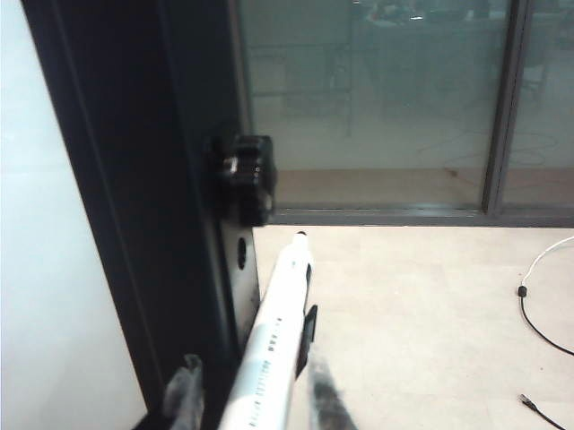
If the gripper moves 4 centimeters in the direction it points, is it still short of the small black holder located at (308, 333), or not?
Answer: No
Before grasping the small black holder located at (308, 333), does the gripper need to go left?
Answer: No
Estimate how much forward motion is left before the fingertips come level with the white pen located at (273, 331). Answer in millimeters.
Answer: 15 millimeters
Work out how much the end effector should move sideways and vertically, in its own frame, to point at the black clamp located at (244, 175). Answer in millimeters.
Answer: Left 2 millimeters and up 42 millimeters
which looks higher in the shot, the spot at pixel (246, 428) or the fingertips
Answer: The fingertips
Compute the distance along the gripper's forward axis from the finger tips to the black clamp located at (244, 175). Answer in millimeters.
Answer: 18 millimeters
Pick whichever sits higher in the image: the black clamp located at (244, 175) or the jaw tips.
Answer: The black clamp located at (244, 175)
